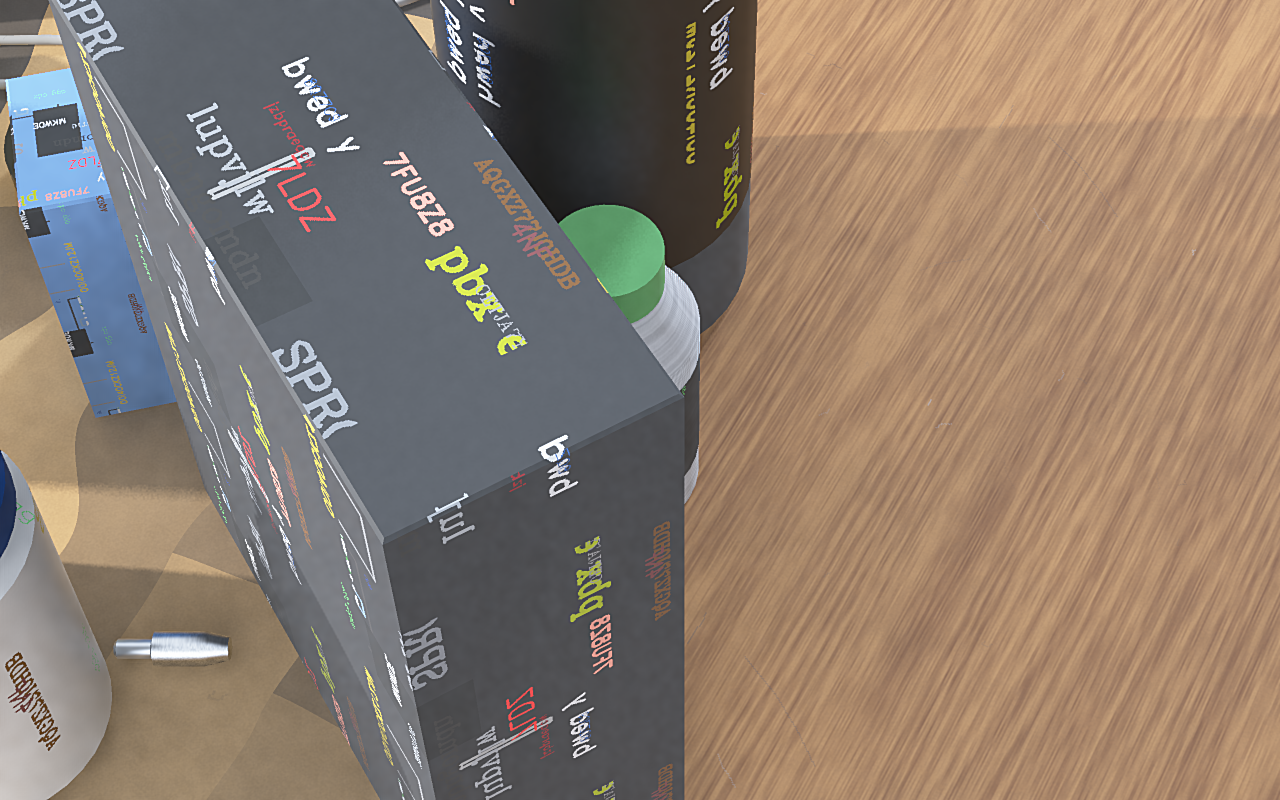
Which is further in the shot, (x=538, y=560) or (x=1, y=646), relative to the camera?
(x=1, y=646)

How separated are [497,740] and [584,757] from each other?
36 mm

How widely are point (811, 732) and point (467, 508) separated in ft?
0.721

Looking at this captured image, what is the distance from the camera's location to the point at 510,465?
0.419 metres

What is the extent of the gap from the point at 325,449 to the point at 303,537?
8.7cm

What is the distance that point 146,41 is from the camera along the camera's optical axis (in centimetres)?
48.2

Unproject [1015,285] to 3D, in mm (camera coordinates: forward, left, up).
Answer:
(695, -115, 35)

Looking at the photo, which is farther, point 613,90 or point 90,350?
point 90,350

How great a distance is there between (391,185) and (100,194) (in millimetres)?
166

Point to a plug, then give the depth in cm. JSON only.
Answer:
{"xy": [177, 648], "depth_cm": 61.7}

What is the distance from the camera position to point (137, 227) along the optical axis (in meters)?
0.529

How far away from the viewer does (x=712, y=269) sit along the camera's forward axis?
0.665 metres

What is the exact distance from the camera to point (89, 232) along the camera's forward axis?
1.987 feet

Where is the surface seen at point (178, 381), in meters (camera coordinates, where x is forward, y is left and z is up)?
(0.594, 0.120, 0.005)

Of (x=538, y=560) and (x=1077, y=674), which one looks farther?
(x=1077, y=674)

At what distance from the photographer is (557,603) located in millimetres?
462

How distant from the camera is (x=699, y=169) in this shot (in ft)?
2.042

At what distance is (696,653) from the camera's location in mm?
625
